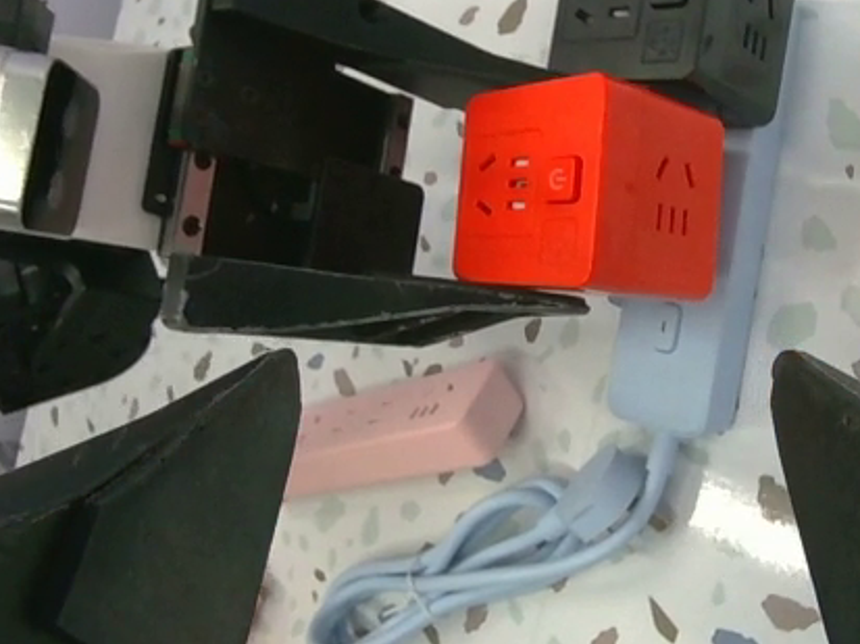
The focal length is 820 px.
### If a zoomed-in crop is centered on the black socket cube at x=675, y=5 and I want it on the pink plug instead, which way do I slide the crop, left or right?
left

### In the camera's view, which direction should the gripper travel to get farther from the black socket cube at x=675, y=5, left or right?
left

